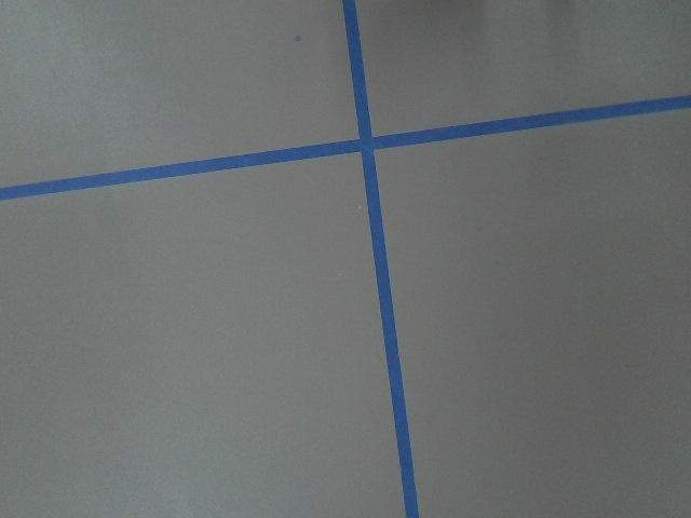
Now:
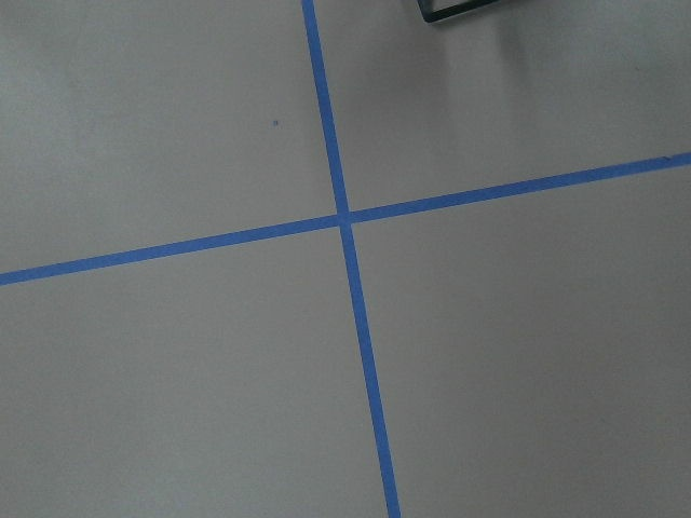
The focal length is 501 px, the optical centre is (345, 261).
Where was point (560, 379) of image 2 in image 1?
[586, 322]
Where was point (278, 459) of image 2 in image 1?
[285, 393]
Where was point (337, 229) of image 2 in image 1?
[358, 155]
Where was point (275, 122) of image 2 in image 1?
[297, 37]
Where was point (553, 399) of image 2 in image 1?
[577, 343]
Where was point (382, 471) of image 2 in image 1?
[394, 409]
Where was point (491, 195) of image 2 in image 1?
[525, 125]
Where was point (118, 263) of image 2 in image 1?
[124, 182]
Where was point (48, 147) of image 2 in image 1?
[52, 54]
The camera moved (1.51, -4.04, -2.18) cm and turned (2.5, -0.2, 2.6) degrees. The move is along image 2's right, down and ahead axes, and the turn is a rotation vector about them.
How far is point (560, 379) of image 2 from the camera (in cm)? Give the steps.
Match in image 1: (586, 322)
Lens distortion: small
With the camera's turn undone = (586, 322) rotated by (-2.5, 0.2, -2.6) degrees = (593, 333)
Disparity in y = 333 - 379 = -46 px
Pixels from centre = 333 - 261 = 72 px
Depth = (focal length · move down - pixels from centre · move ahead) / disparity = (501 · (-4.04) - 72 · (-2.18)) / (-46) = (-2024.04 - (-156.96)) / (-46) = -1867.08 / (-46) = 40.6 cm
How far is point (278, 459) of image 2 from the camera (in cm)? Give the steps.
Match in image 1: (285, 393)
Lens distortion: small
With the camera's turn undone = (285, 393) rotated by (-2.5, 0.2, -2.6) degrees = (293, 419)
Disparity in y = 419 - 459 = -40 px
Pixels from centre = 419 - 261 = 158 px
Depth = (focal length · move down - pixels from centre · move ahead) / disparity = (501 · (-4.04) - 158 · (-2.18)) / (-40) = (-2024.04 - (-344.44)) / (-40) = -1679.6 / (-40) = 42.0 cm
